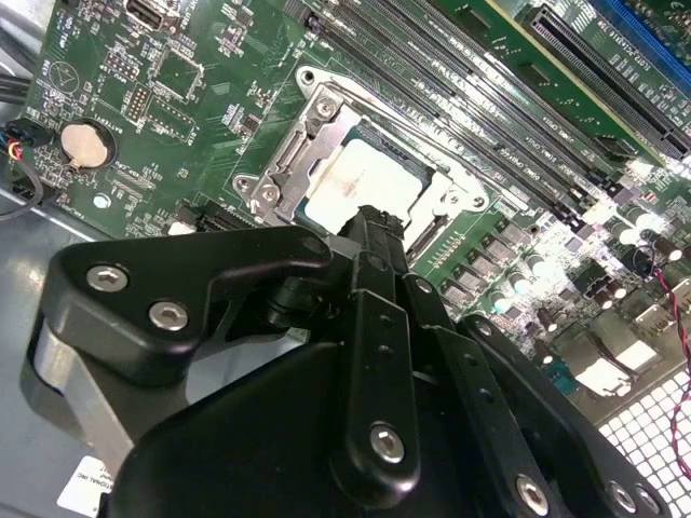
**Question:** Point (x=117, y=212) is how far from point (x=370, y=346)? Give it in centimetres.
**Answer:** Looks like 17.4 cm.

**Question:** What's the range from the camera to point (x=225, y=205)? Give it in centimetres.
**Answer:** It's roughly 20.3 cm from the lens.

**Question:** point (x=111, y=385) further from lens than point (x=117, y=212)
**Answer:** No

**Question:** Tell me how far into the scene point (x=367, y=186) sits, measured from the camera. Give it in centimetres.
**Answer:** It's about 18.8 cm away.

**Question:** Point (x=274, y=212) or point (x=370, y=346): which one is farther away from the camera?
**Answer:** Point (x=274, y=212), by depth.

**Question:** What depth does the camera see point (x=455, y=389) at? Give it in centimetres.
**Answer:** About 8.4 cm.

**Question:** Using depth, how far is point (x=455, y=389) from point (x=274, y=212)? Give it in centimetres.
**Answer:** It's about 13.5 cm.

